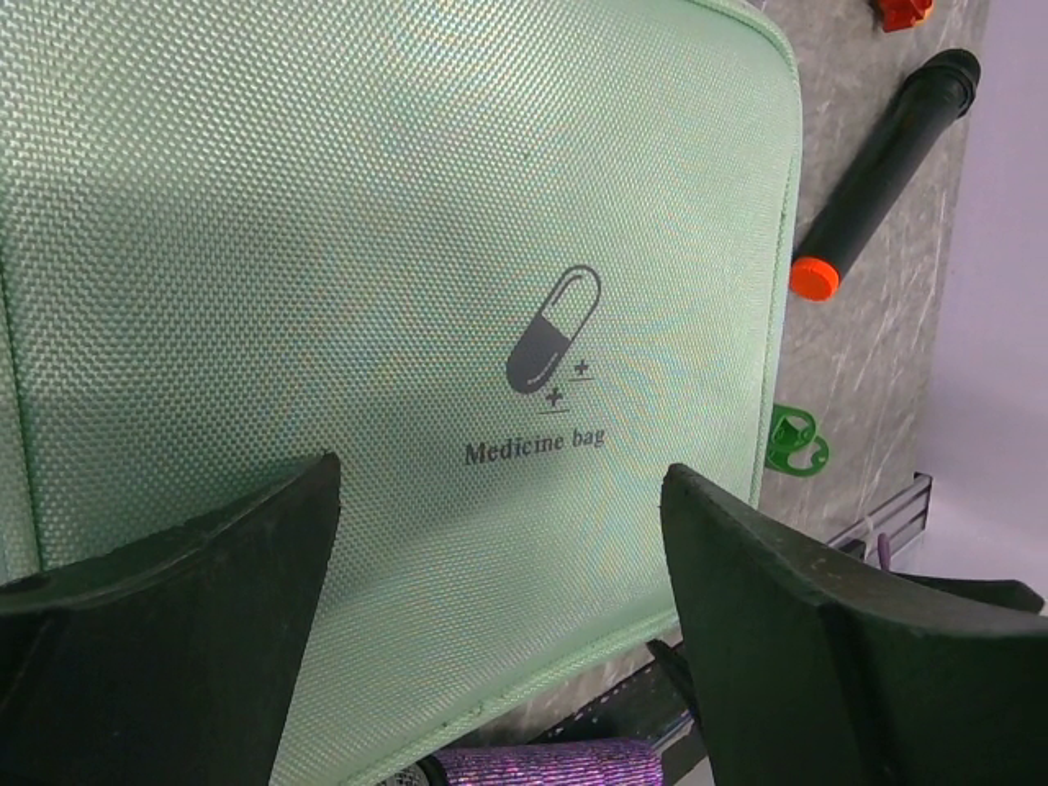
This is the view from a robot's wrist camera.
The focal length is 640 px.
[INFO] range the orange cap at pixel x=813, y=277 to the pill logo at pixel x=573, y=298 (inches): 12.0
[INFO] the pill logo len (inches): 1.6
